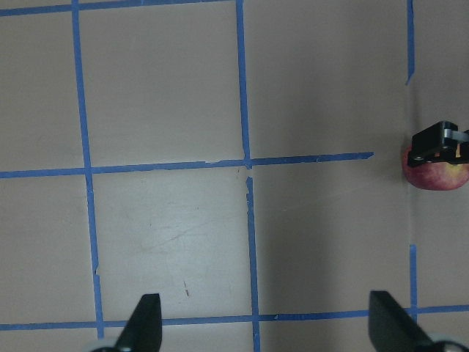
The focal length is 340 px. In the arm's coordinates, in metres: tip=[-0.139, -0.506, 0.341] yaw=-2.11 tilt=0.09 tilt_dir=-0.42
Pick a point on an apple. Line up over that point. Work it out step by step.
Apple: pixel (434, 176)
Going straight down, the gripper lands at: (249, 209)
Offset right in the picture: about 0.237 m
Offset up in the picture: about 0.048 m
Picture right, in the arm's axes = (cos(yaw), sin(yaw)) = (cos(-2.11), sin(-2.11)) = (-0.513, -0.858)
Picture up, in the arm's axes = (-sin(yaw), cos(yaw)) = (0.858, -0.513)
Move = offset right * picture right + offset up * picture up = 0.237 * (-0.513, -0.858) + 0.048 * (0.858, -0.513) = (-0.080, -0.228) m
Target = tip + move = (-0.139, -0.506) + (-0.080, -0.228) = (-0.219, -0.734) m
Length of the move = sqrt((-0.080)^2 + (-0.228)^2) = 0.242 m
Lined up before moving (within 0.02 m)? 0.242 >= 0.02, so no
